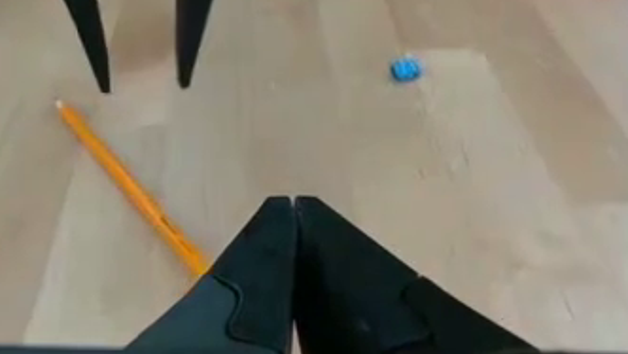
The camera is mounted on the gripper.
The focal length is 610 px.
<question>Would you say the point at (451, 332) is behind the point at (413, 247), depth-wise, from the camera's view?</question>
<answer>No.</answer>
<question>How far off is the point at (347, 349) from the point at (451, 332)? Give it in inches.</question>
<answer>~0.7 inches</answer>
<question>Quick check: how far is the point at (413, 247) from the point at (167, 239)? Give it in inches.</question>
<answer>About 4.3 inches apart.</answer>
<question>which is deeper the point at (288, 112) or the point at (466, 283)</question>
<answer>The point at (288, 112) lies farther out.</answer>
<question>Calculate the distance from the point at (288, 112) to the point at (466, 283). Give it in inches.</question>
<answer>It's about 5.3 inches.</answer>
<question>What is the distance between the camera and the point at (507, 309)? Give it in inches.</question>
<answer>Depth: 10.2 inches.</answer>
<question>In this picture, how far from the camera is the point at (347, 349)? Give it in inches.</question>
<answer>Looks like 3.1 inches.</answer>
